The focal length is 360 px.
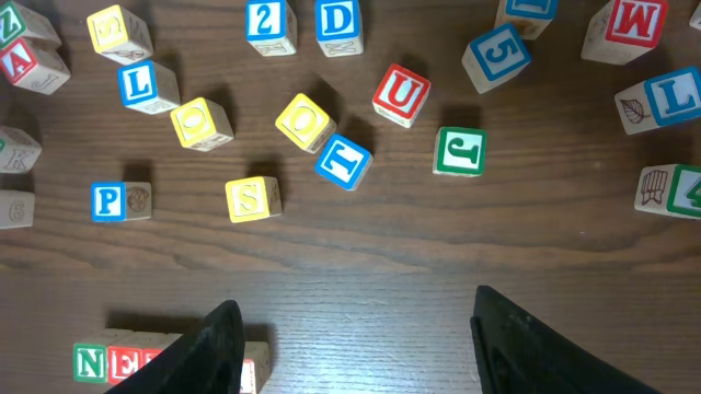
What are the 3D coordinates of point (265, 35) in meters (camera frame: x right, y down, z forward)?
(-0.058, -0.114, 0.253)

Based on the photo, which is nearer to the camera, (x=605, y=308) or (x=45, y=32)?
(x=605, y=308)

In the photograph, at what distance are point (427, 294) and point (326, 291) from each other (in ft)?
0.252

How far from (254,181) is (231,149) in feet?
0.171

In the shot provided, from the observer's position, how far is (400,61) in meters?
0.268

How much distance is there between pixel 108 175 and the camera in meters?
0.306

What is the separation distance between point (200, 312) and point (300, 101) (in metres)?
0.191

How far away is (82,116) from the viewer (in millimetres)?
309

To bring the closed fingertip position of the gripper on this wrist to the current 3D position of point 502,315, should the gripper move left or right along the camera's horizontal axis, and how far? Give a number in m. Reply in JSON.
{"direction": "right", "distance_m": 0.034}

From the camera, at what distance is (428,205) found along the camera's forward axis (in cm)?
26.5

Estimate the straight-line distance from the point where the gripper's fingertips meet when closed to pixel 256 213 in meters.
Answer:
0.172

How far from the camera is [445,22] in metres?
0.263

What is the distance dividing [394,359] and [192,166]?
22.3 cm

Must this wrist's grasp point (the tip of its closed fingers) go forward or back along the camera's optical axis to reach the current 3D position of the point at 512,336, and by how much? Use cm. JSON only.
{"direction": "back", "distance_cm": 2.1}

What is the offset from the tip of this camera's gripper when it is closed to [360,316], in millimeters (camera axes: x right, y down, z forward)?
(11, 59, 178)

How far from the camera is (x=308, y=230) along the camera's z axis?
0.916 feet

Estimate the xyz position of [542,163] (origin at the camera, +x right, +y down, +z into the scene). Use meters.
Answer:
(0.140, -0.023, 0.253)

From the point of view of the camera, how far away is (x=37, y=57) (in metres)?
0.285

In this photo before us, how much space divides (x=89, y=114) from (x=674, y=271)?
471mm

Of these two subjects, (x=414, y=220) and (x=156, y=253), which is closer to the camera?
(x=414, y=220)

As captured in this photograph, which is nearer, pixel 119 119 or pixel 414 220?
pixel 414 220

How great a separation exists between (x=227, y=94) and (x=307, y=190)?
4.07 inches

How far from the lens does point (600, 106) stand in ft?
0.811

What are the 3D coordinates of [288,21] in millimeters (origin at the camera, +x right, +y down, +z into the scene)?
(-42, -126, 256)

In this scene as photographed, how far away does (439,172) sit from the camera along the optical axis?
236 mm
